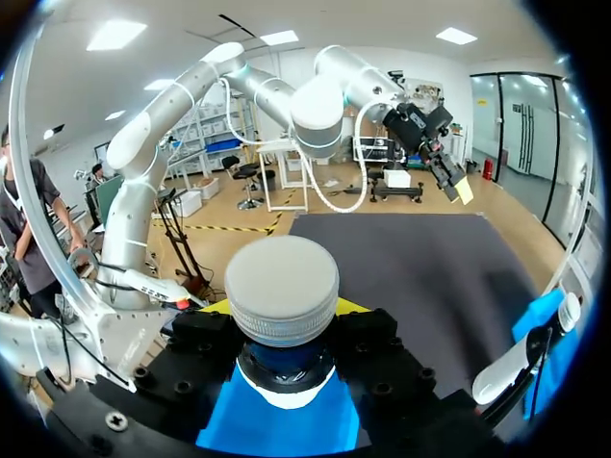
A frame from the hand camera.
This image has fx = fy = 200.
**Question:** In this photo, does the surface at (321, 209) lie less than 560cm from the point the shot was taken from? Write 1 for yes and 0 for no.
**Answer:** 1

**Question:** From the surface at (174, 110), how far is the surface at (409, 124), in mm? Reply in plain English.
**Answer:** The Euclidean distance from the surface at (174, 110) to the surface at (409, 124) measures 494mm.

